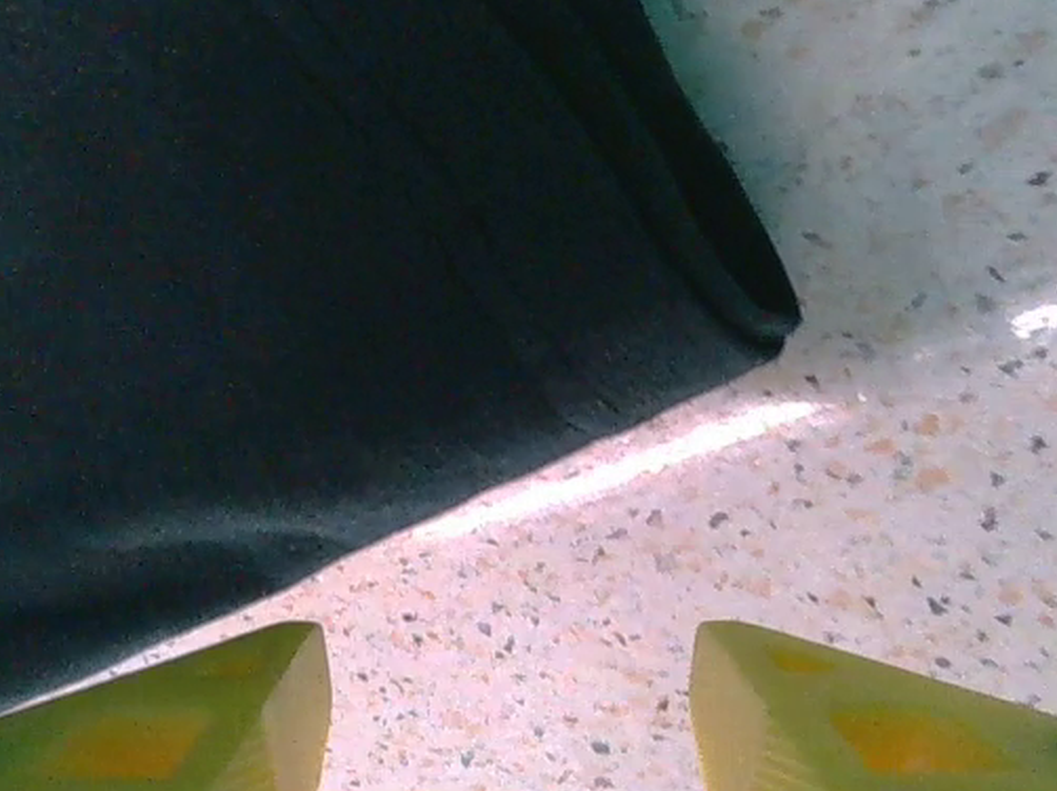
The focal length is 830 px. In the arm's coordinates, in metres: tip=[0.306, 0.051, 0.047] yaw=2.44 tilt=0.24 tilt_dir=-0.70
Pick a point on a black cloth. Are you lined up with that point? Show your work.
Black cloth: pixel (278, 194)
Where the gripper would land: (565, 473)
Offset right in the image ~ -0.033 m
Offset up in the image ~ 0.045 m
Image right, in the arm's axes = (cos(yaw), sin(yaw)) = (cos(2.44), sin(2.44)) = (-0.764, 0.645)
Image up, in the arm's axes = (-sin(yaw), cos(yaw)) = (-0.645, -0.764)
Move = offset right * image right + offset up * image up = -0.033 * (-0.764, 0.645) + 0.045 * (-0.645, -0.764) = (-0.004, -0.056) m
Goal = tip + move = (0.306, 0.051) + (-0.004, -0.056) = (0.302, -0.005) m
Distance to move = sqrt((-0.004)**2 + (-0.056)**2) = 0.056 m
Lined up (within 0.02 m)? 0.056 >= 0.02, so no
